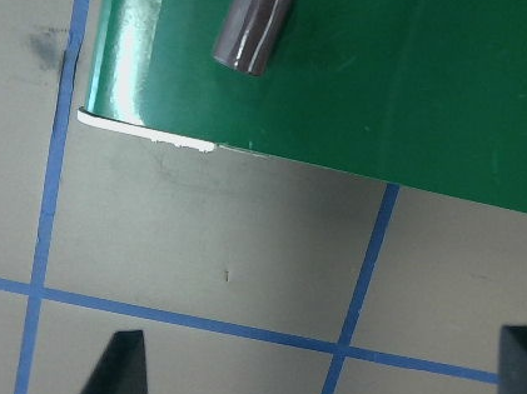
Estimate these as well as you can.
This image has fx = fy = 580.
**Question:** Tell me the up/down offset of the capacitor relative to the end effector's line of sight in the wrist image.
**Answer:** Up by 4.0 in.

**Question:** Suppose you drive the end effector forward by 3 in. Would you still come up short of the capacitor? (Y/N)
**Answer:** Y.

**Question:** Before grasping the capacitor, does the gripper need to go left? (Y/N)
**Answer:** Y.

